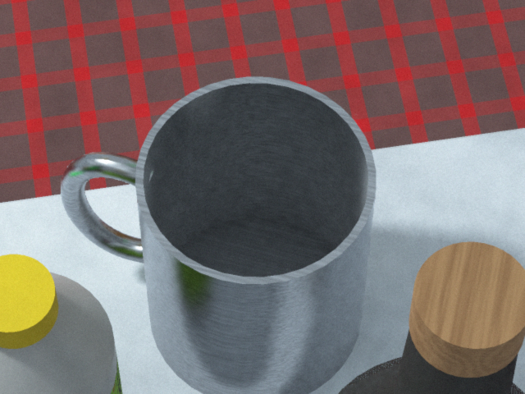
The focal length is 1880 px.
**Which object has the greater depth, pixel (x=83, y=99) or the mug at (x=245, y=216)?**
pixel (x=83, y=99)

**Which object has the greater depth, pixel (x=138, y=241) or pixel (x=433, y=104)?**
pixel (x=433, y=104)

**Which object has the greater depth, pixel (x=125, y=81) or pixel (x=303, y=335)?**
pixel (x=125, y=81)

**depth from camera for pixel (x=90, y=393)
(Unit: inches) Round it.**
approximately 26 inches

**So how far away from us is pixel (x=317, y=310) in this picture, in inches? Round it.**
approximately 28 inches

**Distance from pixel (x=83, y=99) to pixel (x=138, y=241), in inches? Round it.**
approximately 44 inches

